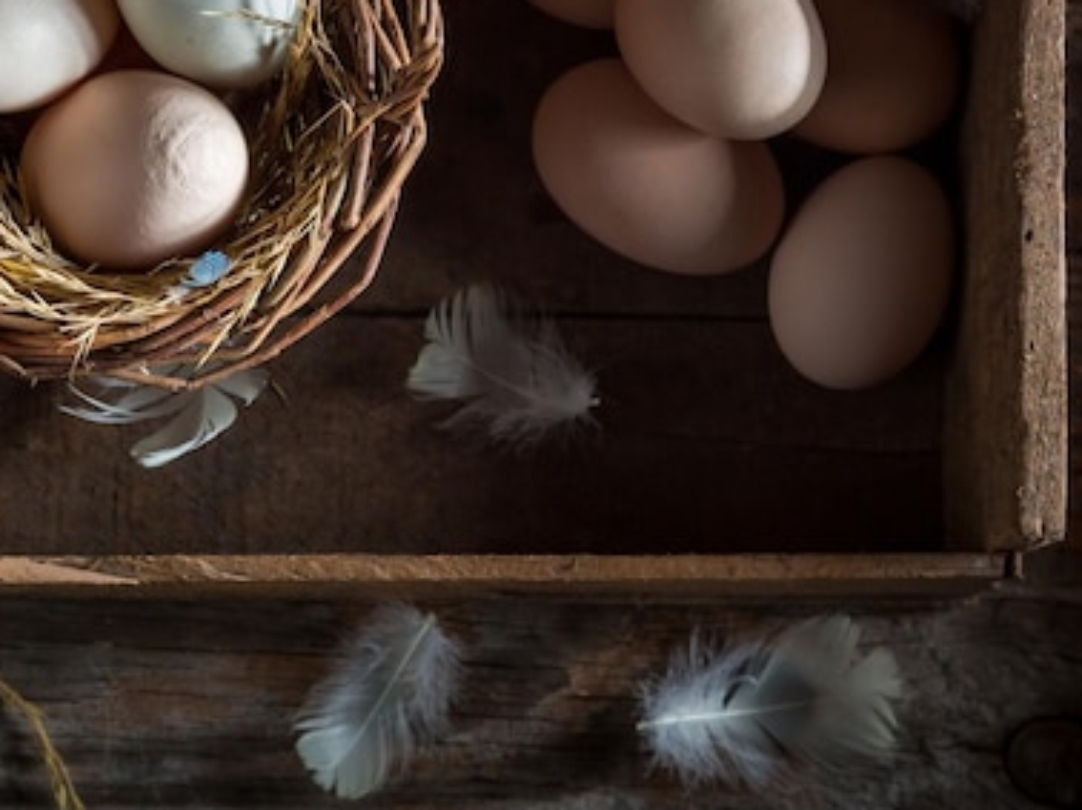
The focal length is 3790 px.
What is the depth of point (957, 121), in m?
0.894
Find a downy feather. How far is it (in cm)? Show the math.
Position in the image: (771, 705)
Edge pixels: (642, 728), (900, 682)
Span in the image = √((900 − 642)² + (728 − 682)²) = 262 px
Actual span ≈ 6.3 cm
Distance = focal length × actual span / span in the image = 3790 × 6.3 / 262 = 91.1 cm
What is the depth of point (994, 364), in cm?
86.1
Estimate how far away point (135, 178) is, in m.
0.828
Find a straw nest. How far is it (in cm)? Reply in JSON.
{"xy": [293, 127], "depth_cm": 86.3}
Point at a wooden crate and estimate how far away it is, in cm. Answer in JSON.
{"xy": [476, 207], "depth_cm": 89.6}
